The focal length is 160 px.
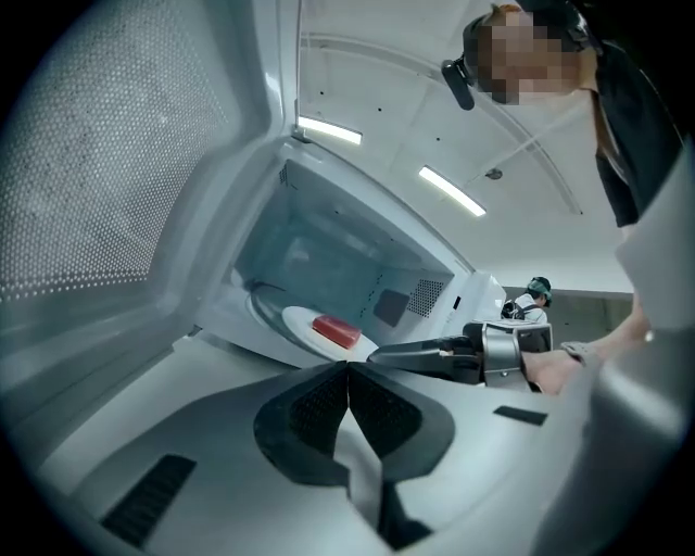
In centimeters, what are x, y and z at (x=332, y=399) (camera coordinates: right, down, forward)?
(-0.9, 7.3, 8.6)

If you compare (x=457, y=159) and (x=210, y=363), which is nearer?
(x=210, y=363)

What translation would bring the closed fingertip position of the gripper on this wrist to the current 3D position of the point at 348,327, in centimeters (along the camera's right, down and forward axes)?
(-0.7, 1.7, 12.1)

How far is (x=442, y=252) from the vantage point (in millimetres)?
216

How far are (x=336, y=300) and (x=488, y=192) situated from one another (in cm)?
355.5

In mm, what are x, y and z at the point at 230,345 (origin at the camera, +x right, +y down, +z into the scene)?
(-144, 83, 169)

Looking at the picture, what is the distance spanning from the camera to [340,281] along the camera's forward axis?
16.79 inches

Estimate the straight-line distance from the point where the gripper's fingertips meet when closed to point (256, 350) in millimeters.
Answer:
120

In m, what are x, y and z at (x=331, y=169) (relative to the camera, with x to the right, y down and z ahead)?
(-0.017, -0.118, 0.158)

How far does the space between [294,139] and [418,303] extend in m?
0.301

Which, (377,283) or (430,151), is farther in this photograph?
(430,151)

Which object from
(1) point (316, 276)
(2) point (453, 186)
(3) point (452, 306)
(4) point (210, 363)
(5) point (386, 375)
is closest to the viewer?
(5) point (386, 375)

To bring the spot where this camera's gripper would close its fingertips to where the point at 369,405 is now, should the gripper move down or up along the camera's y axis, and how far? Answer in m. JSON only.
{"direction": "down", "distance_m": 0.021}

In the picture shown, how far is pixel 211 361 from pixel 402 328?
28.8cm

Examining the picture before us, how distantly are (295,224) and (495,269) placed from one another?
359.3 cm

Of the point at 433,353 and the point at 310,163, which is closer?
the point at 433,353

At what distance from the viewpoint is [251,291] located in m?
0.244

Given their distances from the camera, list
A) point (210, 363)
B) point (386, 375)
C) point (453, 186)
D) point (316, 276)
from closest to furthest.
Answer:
point (386, 375) → point (210, 363) → point (316, 276) → point (453, 186)

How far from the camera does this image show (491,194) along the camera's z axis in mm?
2213

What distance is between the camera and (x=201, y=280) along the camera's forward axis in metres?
0.113

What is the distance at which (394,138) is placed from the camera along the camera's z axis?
2.374 m

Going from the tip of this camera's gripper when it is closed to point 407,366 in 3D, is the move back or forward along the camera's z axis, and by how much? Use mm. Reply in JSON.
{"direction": "forward", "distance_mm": 23}

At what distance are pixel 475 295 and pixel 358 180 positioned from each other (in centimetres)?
24.6

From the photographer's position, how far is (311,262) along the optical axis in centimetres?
40.1

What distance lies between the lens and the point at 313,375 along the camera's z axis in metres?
0.083

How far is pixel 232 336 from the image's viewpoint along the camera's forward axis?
14.8cm

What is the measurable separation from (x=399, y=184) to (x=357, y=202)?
13.735 feet
